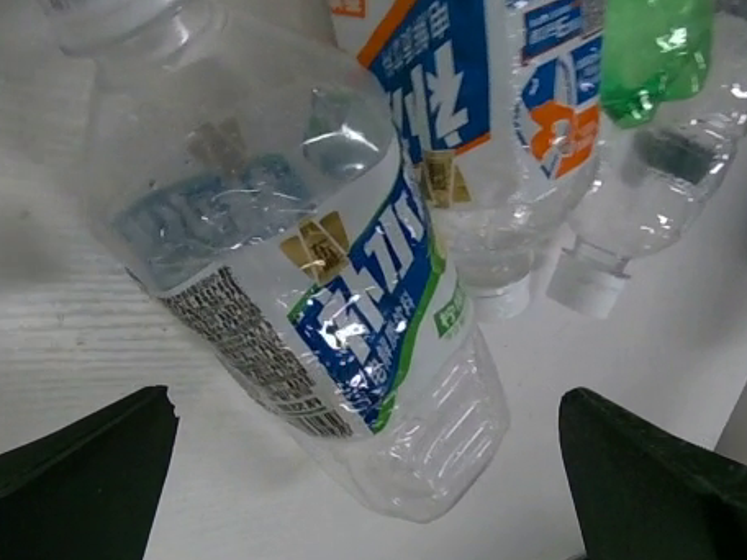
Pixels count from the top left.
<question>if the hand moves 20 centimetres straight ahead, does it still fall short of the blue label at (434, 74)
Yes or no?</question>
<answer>no</answer>
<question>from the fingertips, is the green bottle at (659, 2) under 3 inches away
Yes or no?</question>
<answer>no</answer>
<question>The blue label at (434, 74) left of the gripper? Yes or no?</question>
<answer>no</answer>
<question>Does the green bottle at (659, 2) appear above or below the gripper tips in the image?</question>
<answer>above</answer>
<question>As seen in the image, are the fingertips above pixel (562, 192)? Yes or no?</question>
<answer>no</answer>
